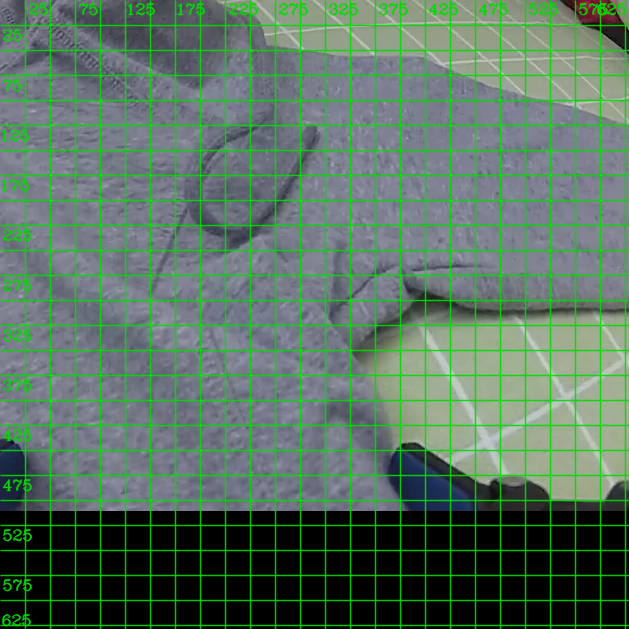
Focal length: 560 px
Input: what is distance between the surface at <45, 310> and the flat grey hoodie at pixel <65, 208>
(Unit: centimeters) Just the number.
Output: 3.7
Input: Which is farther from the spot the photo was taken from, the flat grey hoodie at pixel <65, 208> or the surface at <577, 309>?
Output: surface at <577, 309>
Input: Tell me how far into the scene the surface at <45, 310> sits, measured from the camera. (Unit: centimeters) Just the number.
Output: 14.9
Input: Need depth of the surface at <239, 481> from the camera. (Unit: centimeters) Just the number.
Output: 12.0
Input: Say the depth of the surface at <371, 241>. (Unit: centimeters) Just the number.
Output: 19.3
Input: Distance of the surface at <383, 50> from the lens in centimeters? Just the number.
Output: 30.5
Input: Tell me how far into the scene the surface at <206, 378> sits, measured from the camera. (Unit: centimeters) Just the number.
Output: 13.0
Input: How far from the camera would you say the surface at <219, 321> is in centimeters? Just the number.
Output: 15.0
